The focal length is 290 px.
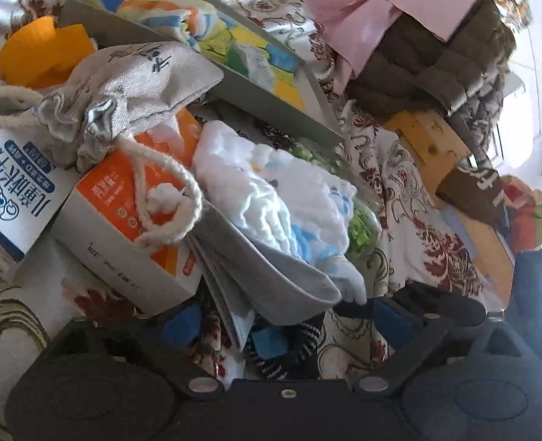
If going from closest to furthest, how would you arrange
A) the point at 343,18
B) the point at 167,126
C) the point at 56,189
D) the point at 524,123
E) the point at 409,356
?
the point at 409,356, the point at 56,189, the point at 167,126, the point at 343,18, the point at 524,123

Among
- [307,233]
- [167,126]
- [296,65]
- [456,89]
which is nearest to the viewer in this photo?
[167,126]

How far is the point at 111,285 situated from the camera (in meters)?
0.134

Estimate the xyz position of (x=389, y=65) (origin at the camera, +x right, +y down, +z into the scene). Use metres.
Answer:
(0.327, -0.442, 0.689)

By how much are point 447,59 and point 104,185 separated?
0.852 m

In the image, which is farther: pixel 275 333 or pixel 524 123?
pixel 524 123

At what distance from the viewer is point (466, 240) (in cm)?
50.1

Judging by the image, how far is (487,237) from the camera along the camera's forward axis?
0.477 m

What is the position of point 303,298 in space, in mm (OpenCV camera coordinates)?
(15, 36, 130)

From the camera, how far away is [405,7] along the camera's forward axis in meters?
0.595

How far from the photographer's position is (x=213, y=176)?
0.153 metres

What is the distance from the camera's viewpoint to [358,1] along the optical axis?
64.7 centimetres

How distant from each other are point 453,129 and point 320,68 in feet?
1.437

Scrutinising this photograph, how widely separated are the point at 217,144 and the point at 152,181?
0.057m

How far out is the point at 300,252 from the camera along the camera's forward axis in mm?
159

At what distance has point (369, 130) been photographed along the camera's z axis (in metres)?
0.590

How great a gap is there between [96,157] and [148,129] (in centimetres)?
4.1

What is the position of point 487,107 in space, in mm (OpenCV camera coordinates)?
(727, -397, 731)

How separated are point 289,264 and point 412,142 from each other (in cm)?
68.4

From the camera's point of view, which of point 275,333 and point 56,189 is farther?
point 275,333

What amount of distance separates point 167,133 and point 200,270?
0.080 meters

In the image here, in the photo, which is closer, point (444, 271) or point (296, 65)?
point (444, 271)

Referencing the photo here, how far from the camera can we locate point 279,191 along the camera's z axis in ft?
0.630
